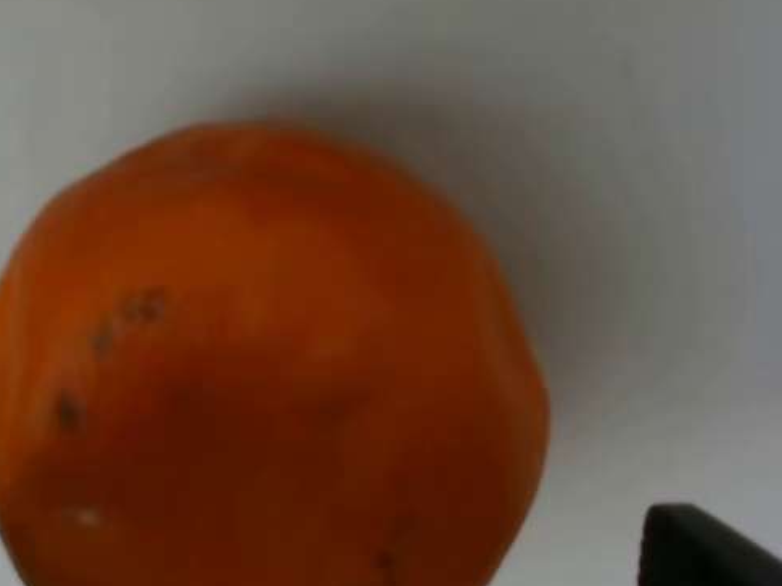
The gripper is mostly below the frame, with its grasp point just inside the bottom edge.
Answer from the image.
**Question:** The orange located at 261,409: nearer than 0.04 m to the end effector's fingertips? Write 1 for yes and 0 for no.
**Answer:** 1

